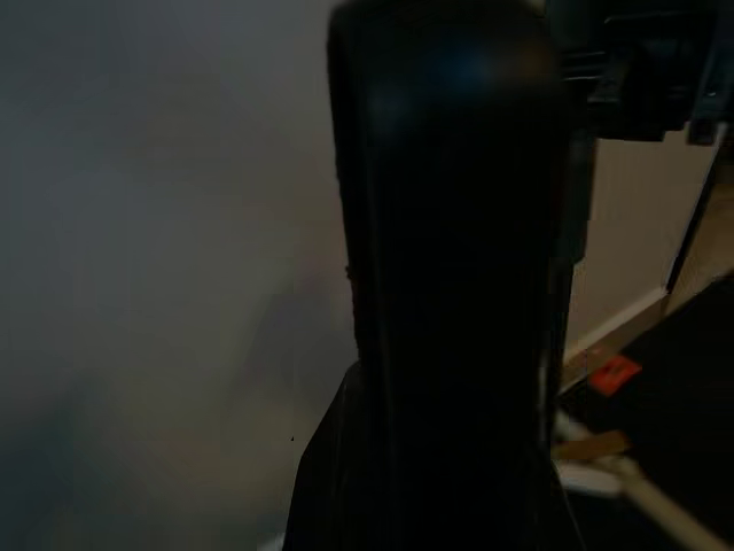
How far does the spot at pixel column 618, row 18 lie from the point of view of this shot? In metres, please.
Depth: 0.168 m.

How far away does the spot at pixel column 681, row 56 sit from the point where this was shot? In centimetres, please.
About 16.4 cm from the camera.

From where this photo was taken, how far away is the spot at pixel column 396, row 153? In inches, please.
1.6 in from the camera.

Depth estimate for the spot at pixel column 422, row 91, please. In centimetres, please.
3.9 cm.

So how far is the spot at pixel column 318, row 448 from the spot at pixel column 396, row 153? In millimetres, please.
About 64 mm.

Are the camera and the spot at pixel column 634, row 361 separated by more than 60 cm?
Yes

